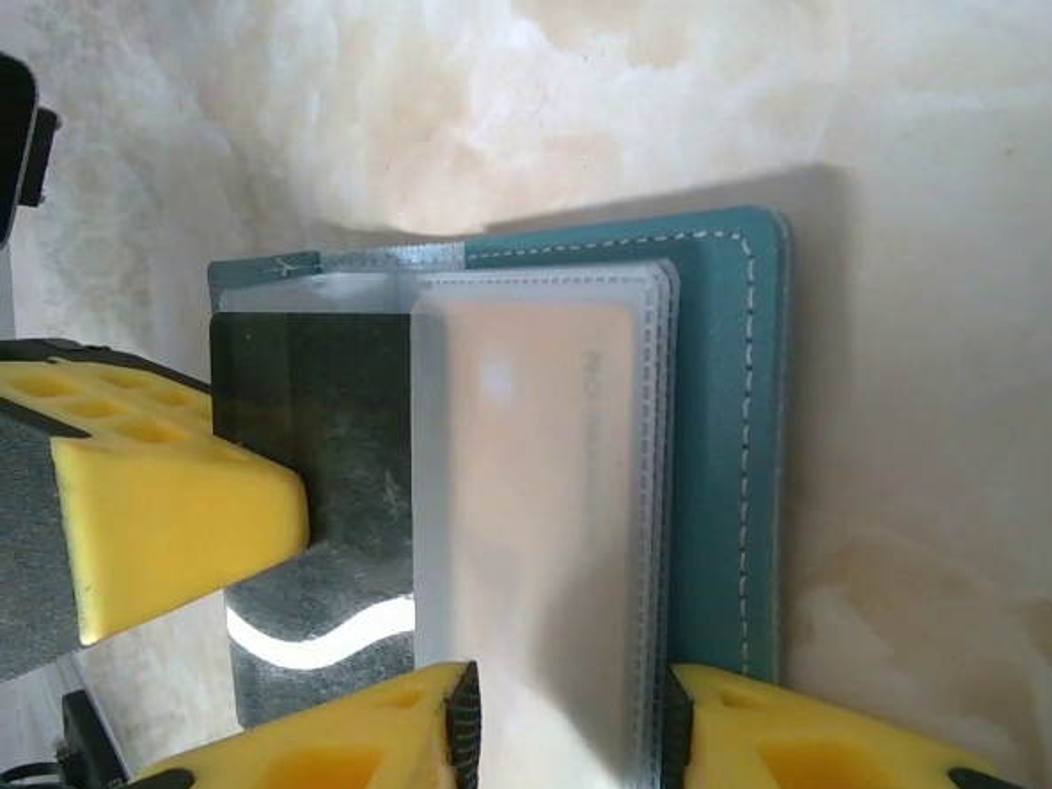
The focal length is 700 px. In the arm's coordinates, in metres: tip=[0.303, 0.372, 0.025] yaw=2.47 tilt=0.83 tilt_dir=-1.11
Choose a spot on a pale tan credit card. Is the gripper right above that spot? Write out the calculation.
Pale tan credit card: pixel (533, 515)
Where the gripper would land: (581, 692)
Offset right in the picture ≈ -0.008 m
Offset up in the picture ≈ 0.023 m
Picture right, in the arm's axes = (cos(yaw), sin(yaw)) = (cos(2.47), sin(2.47)) = (-0.783, 0.622)
Picture up, in the arm's axes = (-sin(yaw), cos(yaw)) = (-0.622, -0.783)
Move = offset right · picture right + offset up · picture up = -0.008 · (-0.783, 0.622) + 0.023 · (-0.622, -0.783) = (-0.008, -0.023) m
Target = tip + move = (0.303, 0.372) + (-0.008, -0.023) = (0.295, 0.349) m
Length of the move = √((-0.008)² + (-0.023)²) = 0.024 m
Lined up (within 0.02 m)? 0.024 ≥ 0.02, so no
